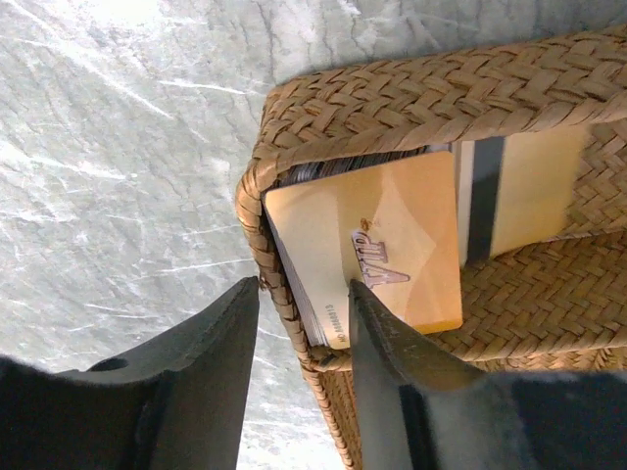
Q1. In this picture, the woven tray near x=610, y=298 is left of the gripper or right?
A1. Right

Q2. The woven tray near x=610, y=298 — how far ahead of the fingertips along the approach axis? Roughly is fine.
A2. 1 centimetre

